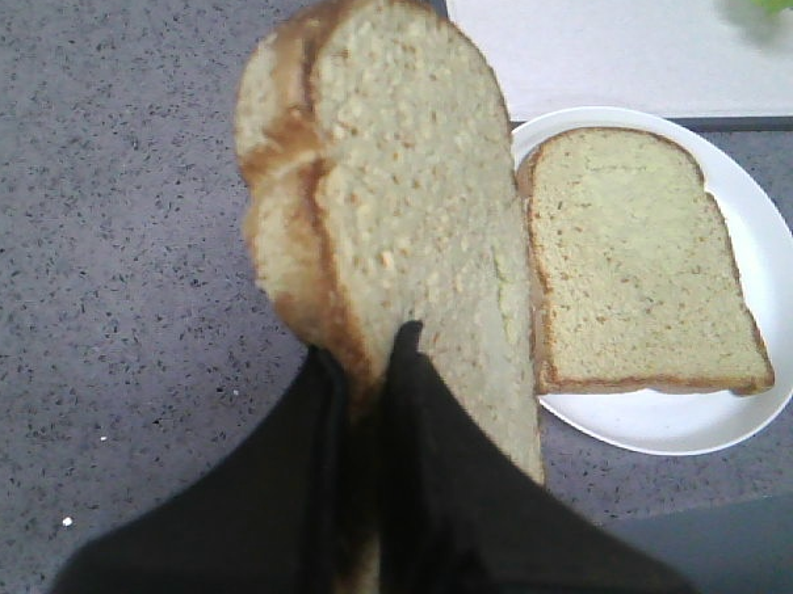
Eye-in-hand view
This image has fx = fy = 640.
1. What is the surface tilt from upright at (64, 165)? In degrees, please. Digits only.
90
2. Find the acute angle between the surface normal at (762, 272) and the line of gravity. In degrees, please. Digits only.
28
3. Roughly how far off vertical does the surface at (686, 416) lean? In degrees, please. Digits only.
75
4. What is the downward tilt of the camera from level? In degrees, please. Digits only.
68
